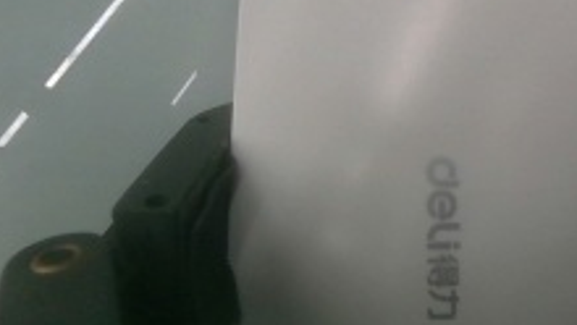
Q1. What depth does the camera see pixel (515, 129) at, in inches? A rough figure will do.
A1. 3

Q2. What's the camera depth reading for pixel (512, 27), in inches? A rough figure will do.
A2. 3

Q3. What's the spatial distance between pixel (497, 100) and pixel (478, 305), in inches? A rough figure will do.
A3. 1

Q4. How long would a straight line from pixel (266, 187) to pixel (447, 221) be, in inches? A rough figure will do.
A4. 1

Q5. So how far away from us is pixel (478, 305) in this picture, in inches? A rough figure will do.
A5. 3

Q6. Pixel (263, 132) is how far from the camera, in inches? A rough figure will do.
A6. 3

